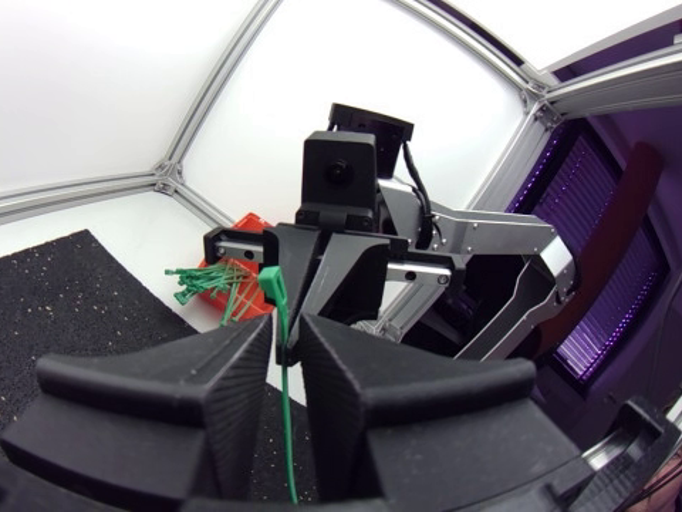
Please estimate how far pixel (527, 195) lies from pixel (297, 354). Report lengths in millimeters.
2833 mm
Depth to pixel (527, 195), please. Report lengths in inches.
93.8 in
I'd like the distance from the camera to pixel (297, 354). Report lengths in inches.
4.7 in
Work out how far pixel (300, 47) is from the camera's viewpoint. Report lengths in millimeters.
666 mm
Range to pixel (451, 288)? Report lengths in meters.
0.188 m
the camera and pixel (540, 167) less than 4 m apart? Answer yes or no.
yes
